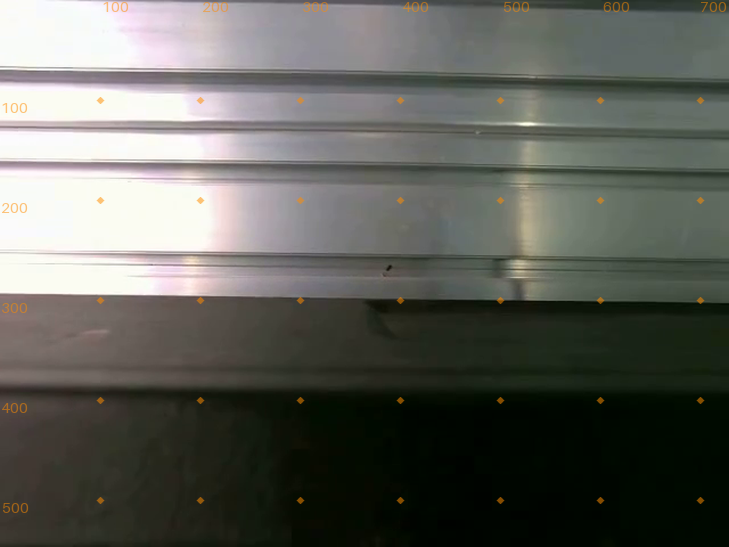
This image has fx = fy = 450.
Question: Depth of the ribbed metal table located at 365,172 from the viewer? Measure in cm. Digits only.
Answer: 20.3

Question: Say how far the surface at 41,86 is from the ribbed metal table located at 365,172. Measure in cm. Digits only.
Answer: 14.4

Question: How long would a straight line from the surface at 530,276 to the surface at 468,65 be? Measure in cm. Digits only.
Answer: 10.1

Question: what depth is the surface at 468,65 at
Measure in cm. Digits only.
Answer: 19.2

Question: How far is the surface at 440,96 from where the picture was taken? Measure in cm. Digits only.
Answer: 19.3

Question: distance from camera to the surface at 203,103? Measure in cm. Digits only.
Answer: 19.3

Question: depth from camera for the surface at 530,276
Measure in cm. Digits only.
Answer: 21.9

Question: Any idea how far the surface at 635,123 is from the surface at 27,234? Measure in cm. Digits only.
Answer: 27.5

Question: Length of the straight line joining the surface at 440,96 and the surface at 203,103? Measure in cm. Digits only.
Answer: 10.2

